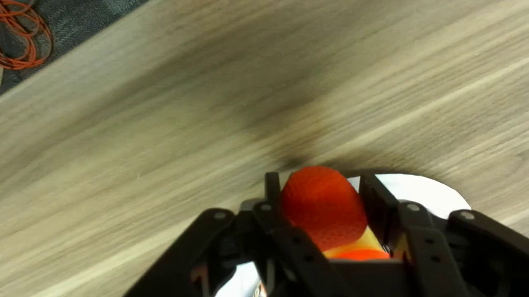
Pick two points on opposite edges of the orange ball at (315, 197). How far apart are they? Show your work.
True size ≈ 4.7 cm
Opposite edges: (290, 175), (359, 238)
Size in pixels = √((359 - 290)² + (238 - 175)²) = 93 px
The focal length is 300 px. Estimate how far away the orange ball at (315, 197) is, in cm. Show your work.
Depth = focal length × true size / size in pixels = 300 × 4.7 / 93 = 15.2 cm
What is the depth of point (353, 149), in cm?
20.3
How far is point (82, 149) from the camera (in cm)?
17.3
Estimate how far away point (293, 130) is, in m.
0.187
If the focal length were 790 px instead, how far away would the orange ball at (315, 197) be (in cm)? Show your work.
Depth = focal length × true size / size in pixels = 790 × 4.7 / 93 = 39.9 cm
